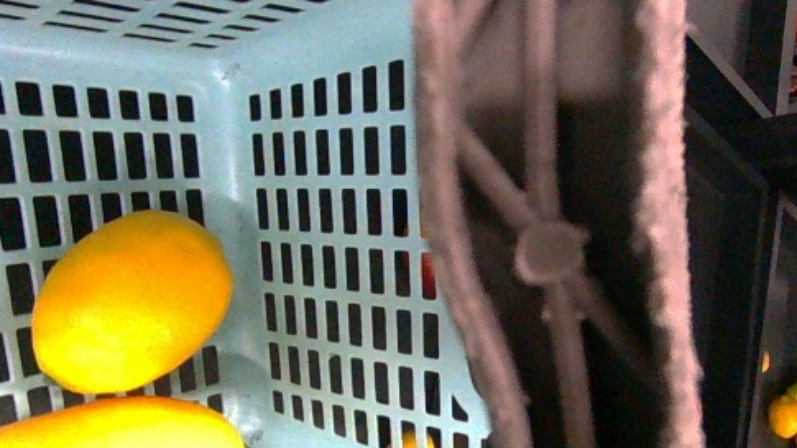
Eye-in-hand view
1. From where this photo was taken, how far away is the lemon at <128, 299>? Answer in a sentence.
The picture puts the lemon at <128, 299> at a depth of 252 mm.
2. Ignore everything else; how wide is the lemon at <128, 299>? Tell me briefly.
The lemon at <128, 299> is roughly 84 mm across.
